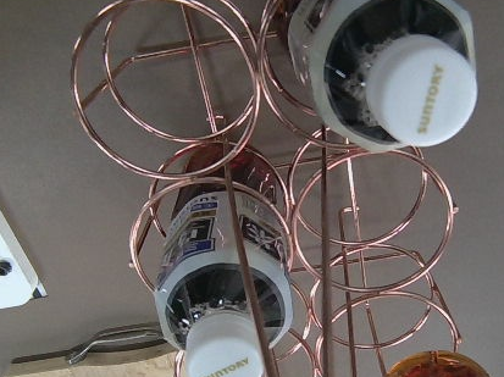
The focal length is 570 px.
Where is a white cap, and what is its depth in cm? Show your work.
Location: (420, 86)
Edges: (381, 50), (460, 128)
Apparent size = sqrt((460 - 381)^2 + (128 - 50)^2) = 111 px
True size ≈ 3.5 cm
Depth = focal length * true size / apparent size = 570 * 3.5 / 111 = 18.0 cm
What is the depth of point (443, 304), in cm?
48.7
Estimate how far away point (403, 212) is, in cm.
43.9
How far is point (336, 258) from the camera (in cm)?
44.6
